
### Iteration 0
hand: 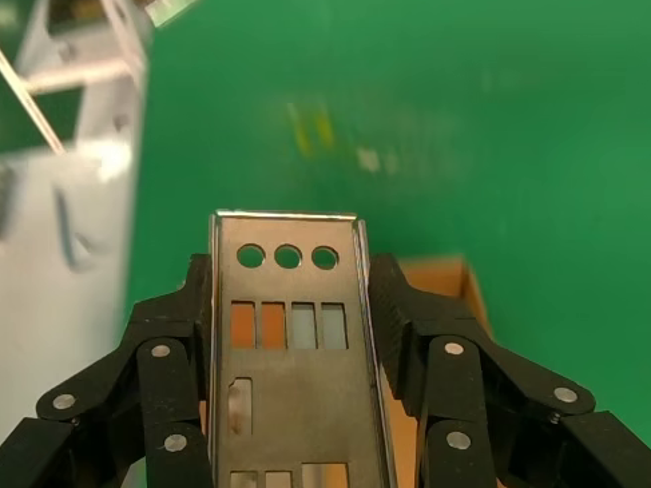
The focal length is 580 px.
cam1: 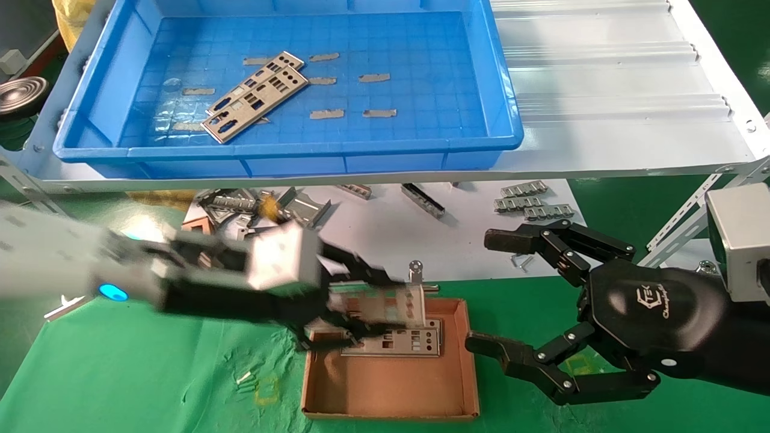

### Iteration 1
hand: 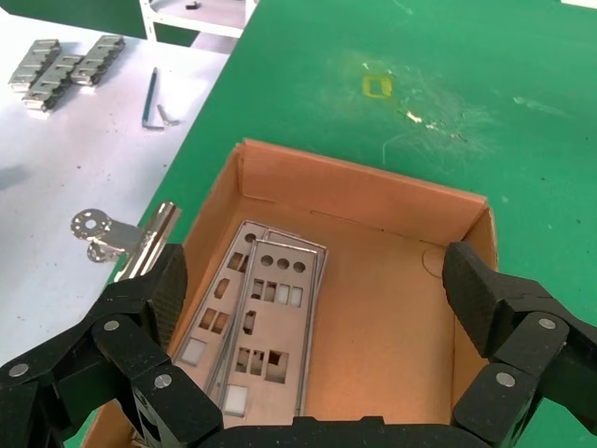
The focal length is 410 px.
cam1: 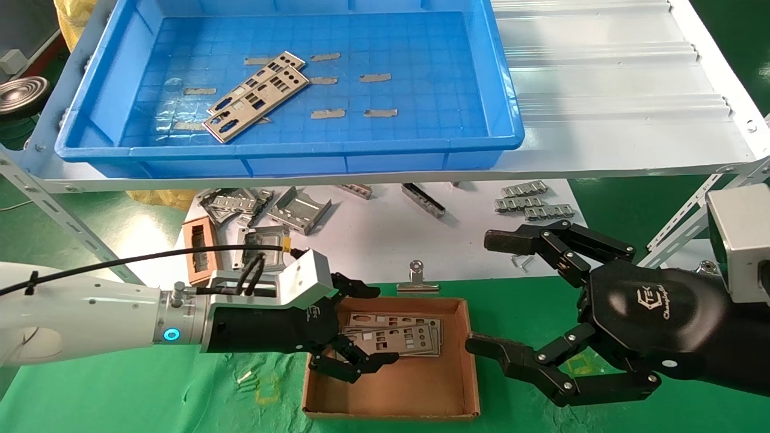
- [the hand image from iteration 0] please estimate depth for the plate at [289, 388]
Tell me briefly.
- Roughly 148 mm.
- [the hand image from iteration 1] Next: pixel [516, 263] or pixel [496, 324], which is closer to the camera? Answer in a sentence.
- Pretty sure it's pixel [496, 324].
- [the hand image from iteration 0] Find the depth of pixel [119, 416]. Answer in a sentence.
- The depth is 106 mm.
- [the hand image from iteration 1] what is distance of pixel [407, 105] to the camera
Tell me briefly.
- 417 mm or so.
